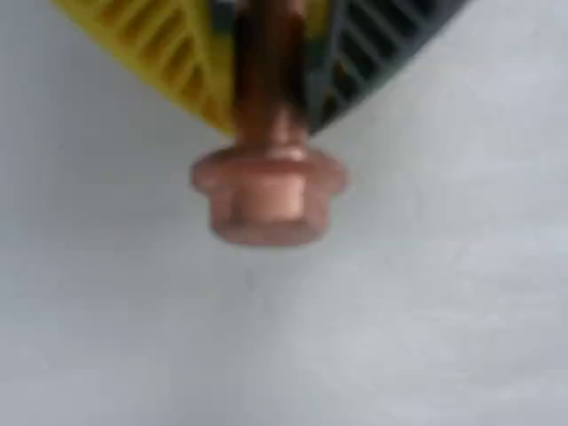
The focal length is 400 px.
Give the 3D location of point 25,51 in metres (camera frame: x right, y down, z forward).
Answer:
(-0.132, -0.082, 0.205)

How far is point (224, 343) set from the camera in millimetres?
161

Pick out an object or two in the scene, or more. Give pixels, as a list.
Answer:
- copper bolt (269, 190)

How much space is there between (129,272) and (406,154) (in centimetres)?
13.0

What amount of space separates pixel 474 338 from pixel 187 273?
11.5cm

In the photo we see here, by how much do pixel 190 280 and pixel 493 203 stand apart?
12.6cm

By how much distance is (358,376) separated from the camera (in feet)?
0.489

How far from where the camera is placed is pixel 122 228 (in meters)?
0.182

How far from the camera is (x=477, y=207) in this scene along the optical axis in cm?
15.8

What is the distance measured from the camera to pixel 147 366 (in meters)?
0.164

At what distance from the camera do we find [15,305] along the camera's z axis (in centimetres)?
18.1

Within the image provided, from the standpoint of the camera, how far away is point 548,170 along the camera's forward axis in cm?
15.6

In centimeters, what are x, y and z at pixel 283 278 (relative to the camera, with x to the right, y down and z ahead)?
(0.0, 2.7, 16.4)

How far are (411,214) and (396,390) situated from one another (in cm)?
6.7

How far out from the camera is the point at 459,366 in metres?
0.144
